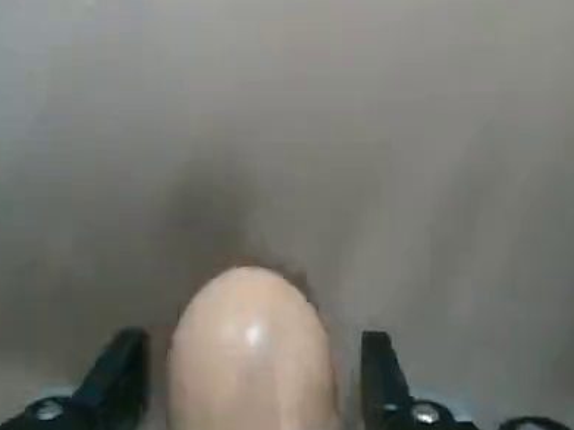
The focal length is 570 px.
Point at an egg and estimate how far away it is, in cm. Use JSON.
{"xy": [251, 374], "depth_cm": 12.0}
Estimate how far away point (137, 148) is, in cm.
14.7
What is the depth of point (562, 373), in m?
0.173
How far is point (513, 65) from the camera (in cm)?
17.5
